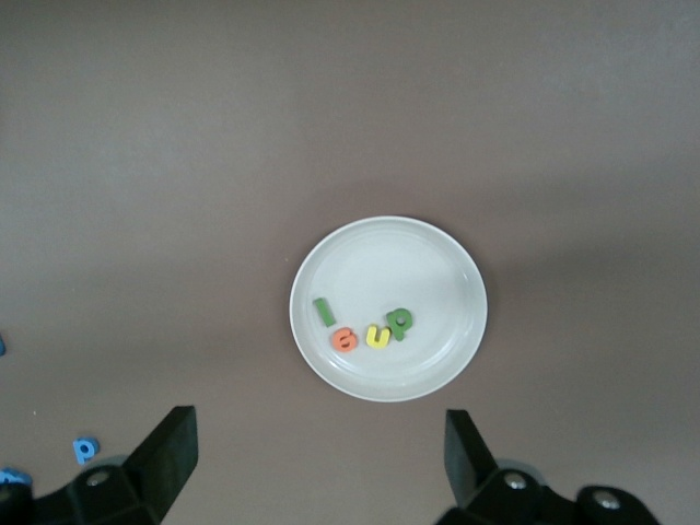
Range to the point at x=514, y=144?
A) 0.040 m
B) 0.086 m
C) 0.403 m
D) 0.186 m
C
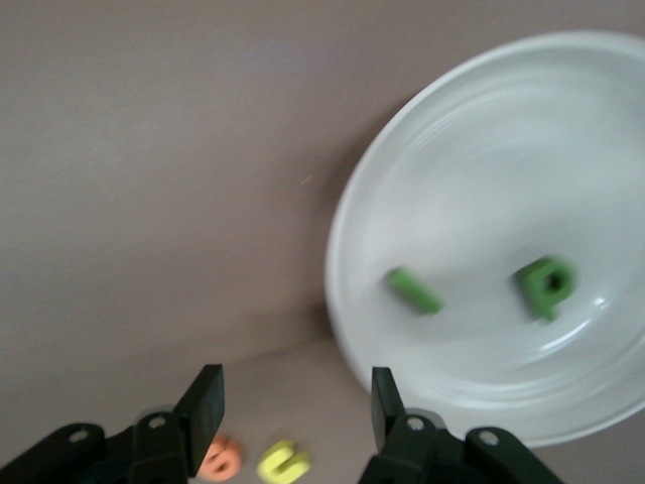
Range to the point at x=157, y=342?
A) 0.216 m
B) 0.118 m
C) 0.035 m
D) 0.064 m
A
